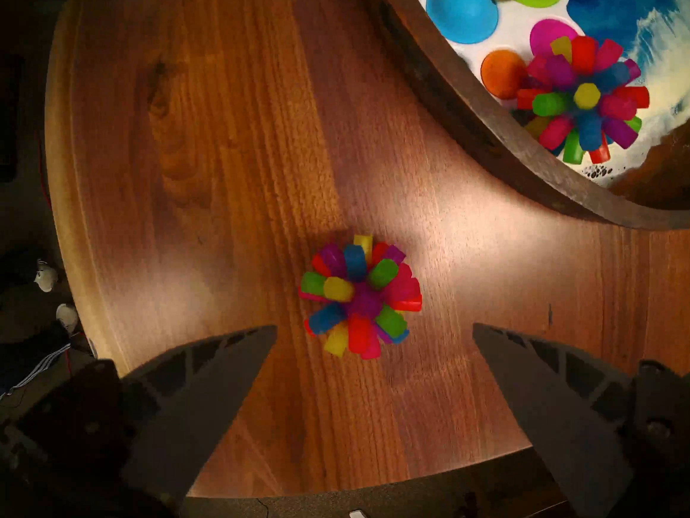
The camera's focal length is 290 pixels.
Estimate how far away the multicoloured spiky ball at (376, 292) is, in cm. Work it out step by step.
True span ~ 6.2 cm
Opposite edges: (310, 315), (416, 279)
Span in the image = sqrt((416 - 310)**2 + (315 - 279)**2) = 112 px
Distance = focal length * true span / span in the image = 290 * 6.2 / 112 = 16.1 cm
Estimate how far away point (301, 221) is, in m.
0.20
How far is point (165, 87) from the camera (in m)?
0.19
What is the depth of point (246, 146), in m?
0.20
